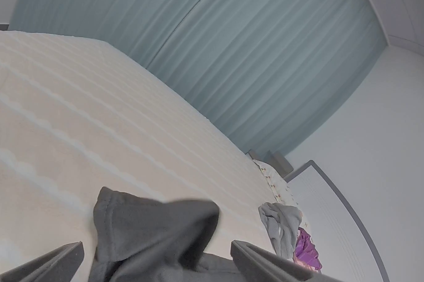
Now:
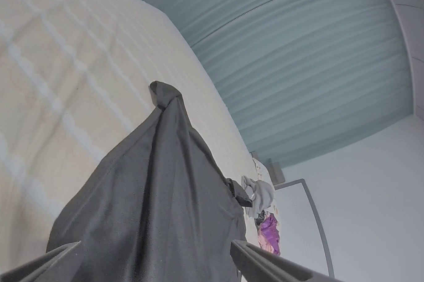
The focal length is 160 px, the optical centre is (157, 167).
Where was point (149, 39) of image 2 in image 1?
[70, 87]
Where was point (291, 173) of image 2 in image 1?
[297, 158]
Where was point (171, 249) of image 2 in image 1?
out of view
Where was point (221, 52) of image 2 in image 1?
[182, 59]
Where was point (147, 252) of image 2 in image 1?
out of view
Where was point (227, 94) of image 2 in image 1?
[204, 101]
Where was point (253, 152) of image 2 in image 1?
[251, 150]
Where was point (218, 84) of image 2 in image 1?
[191, 94]
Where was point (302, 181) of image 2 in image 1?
[312, 163]
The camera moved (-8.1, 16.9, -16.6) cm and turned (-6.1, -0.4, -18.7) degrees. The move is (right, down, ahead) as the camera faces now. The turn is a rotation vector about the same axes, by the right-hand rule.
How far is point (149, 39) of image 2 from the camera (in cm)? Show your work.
In image 1: (70, 87)
Lens distortion: too large to triangulate
Depth by eye ~ 42.2 cm
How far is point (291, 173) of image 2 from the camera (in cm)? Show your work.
In image 1: (297, 158)
Lens distortion: too large to triangulate
Depth by eye ~ 152.6 cm
